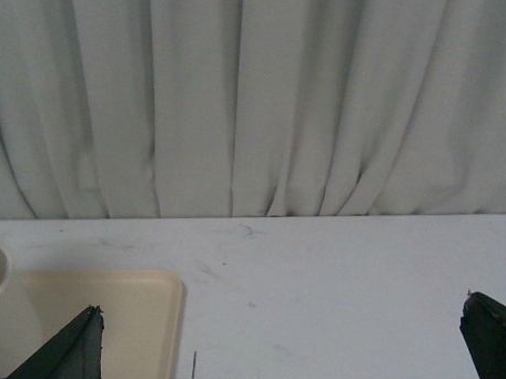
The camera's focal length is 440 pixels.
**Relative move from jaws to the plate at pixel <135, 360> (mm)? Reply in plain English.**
95 millimeters left, 257 millimeters down and 209 millimeters forward in the hand's frame.

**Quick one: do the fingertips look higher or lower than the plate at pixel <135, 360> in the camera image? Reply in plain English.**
The fingertips are higher in the camera image.

